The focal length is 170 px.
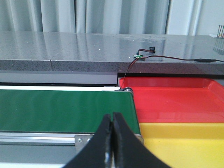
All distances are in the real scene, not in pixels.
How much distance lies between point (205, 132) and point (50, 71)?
1.572 feet

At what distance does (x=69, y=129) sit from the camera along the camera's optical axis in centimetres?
29.6

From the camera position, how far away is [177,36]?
1.056m

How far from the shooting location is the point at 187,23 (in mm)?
1115

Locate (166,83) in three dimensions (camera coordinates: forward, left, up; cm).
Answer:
(59.7, -19.3, -1.3)

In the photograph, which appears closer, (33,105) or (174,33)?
(33,105)

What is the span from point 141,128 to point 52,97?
0.687 feet

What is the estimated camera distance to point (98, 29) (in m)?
1.136

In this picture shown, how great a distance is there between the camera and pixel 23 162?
32.1cm

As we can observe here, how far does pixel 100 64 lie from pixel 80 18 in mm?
648

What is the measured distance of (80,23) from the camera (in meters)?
1.108

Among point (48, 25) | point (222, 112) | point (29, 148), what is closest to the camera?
point (29, 148)

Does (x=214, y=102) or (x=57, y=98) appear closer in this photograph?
(x=57, y=98)

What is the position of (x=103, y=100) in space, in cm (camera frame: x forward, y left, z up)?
(38.2, 1.6, -4.6)

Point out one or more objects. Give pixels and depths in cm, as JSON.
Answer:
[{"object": "red tray", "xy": [175, 99], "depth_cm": 52.9}, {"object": "yellow tray", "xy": [185, 144], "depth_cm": 35.4}, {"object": "green belt", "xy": [63, 110], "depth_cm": 34.5}]

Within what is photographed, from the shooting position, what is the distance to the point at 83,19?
1104 millimetres

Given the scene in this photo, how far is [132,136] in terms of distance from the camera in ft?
0.275

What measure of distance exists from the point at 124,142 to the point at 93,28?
1112 millimetres
